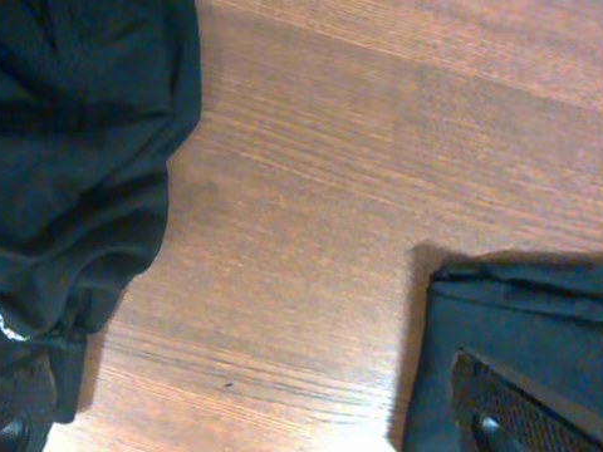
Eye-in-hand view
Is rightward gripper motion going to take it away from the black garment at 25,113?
yes
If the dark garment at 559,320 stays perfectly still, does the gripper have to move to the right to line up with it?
yes
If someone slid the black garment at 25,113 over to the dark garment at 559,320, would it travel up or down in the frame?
down
